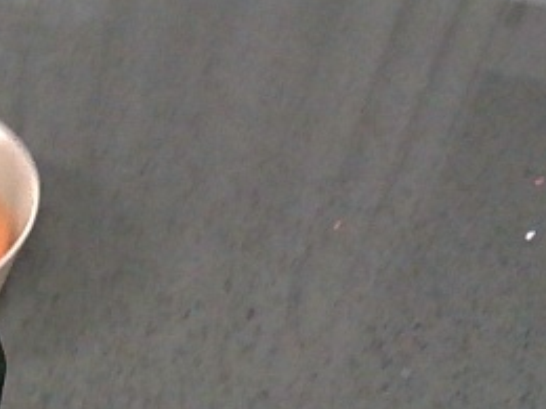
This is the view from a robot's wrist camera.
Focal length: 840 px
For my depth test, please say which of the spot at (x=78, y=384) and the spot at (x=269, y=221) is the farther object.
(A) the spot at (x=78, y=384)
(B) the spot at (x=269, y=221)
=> B
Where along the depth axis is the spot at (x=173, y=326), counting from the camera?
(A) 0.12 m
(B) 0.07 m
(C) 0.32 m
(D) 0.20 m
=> C
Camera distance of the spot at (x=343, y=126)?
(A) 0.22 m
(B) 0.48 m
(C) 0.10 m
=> B
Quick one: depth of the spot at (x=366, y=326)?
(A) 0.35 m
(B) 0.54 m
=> A
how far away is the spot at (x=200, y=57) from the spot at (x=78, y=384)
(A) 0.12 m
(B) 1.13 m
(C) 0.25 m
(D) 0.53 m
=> C
